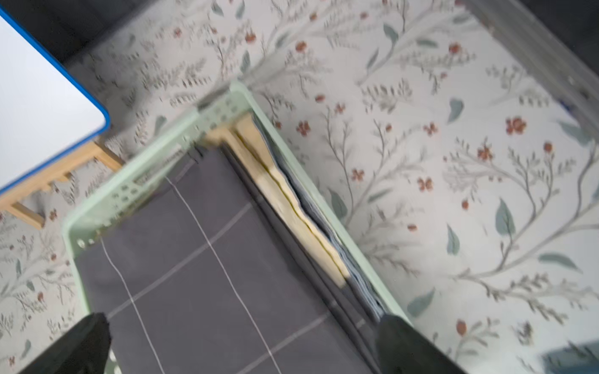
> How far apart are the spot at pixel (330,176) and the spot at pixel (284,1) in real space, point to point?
24.3 centimetres.
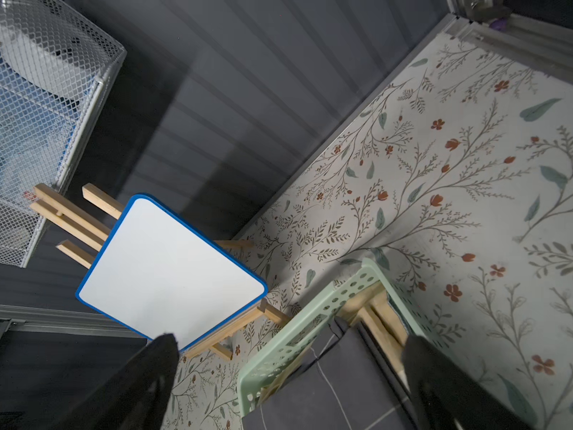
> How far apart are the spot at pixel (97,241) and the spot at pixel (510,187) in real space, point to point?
52.4 centimetres.
